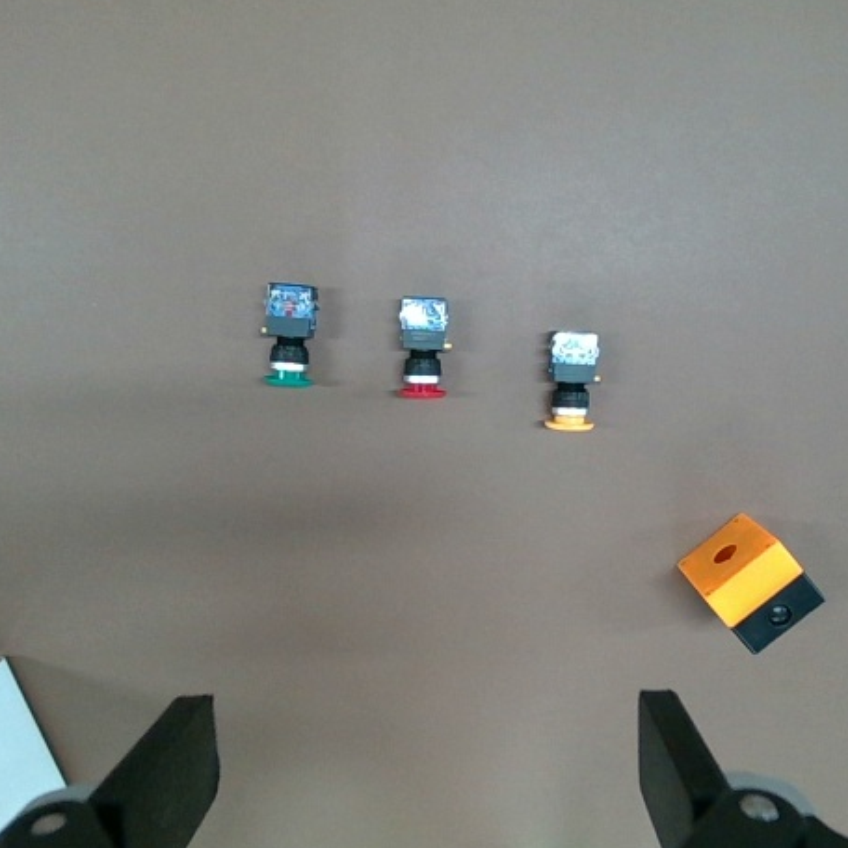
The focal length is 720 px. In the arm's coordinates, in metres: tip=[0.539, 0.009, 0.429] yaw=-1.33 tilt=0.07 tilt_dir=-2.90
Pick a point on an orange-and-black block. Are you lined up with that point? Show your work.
Orange-and-black block: pixel (750, 579)
Going straight down, the gripper lands at: (456, 417)
Error right in the image ≈ 0.222 m
Error up in the image ≈ -0.116 m
Image right, in the arm's axes = (cos(yaw), sin(yaw)) = (cos(-1.33), sin(-1.33)) = (0.238, -0.971)
Image up, in the arm's axes = (-sin(yaw), cos(yaw)) = (0.971, 0.238)
Move = error right × image right + error up × image up = 0.222 × (0.238, -0.971) + (-0.116) × (0.971, 0.238) = (-0.060, -0.243) m
New position = tip + move = (0.539, 0.009) + (-0.060, -0.243) = (0.479, -0.234) m
Length of the move = √((-0.060)² + (-0.243)²) = 0.250 m
Lined up (within 0.02 m)? 0.250 ≥ 0.02, so no
